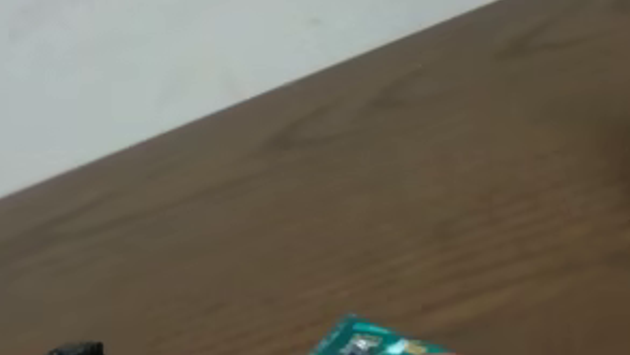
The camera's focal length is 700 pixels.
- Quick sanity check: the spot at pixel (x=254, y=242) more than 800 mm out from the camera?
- No
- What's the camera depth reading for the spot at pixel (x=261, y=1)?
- About 597 mm
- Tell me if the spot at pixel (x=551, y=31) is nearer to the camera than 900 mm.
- Yes
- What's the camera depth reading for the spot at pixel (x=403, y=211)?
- About 415 mm
